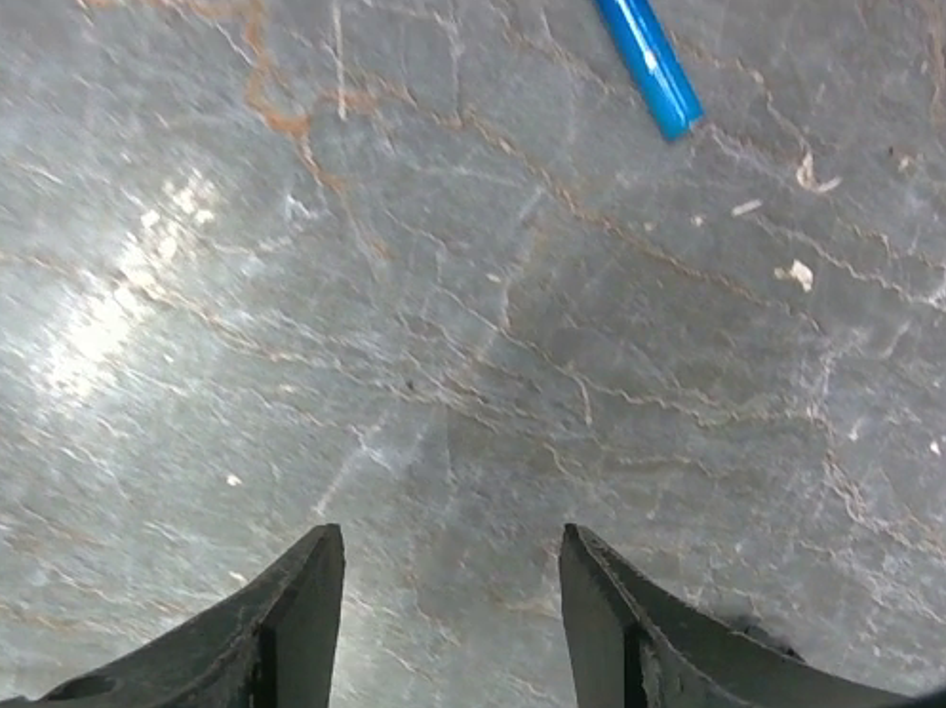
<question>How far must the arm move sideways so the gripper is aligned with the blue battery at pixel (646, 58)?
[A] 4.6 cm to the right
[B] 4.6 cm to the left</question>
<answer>[A]</answer>
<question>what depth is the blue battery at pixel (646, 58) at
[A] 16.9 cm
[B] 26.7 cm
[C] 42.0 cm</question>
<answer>[A]</answer>
